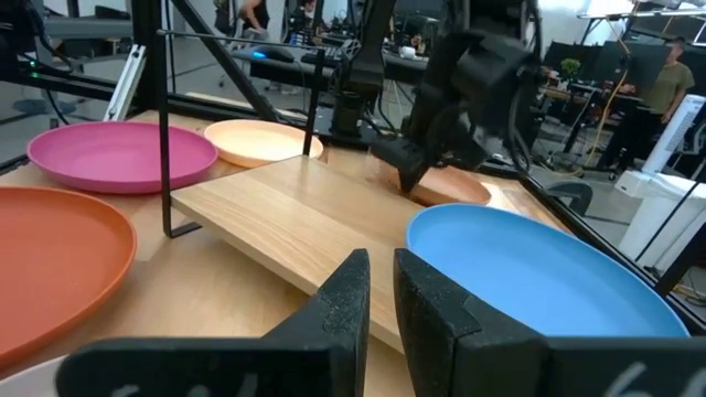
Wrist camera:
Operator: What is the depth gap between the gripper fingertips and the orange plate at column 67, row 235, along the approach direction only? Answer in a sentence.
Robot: The gripper's remaining advance to be level with the orange plate at column 67, row 235 is 16.9 cm.
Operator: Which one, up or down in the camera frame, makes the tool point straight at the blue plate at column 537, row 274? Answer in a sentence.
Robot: The gripper, to aim squarely at the blue plate at column 537, row 274, must move in the image down.
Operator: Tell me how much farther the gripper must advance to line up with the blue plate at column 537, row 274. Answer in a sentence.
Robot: The blue plate at column 537, row 274 lies ahead of the gripper tips, along the gripper axis, by 19.1 cm.
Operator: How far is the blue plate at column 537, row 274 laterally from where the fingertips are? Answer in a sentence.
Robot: Lining my fingers up with the blue plate at column 537, row 274 takes a sideways move of 16.4 cm right.
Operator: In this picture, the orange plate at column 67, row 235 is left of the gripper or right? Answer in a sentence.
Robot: The side of the gripper that the orange plate at column 67, row 235 is on is the left.
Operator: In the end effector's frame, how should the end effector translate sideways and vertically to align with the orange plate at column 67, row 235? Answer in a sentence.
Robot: The sideways and vertical offset from the gripper's axis to the orange plate at column 67, row 235 is 24.6 cm left and 7.5 cm down.
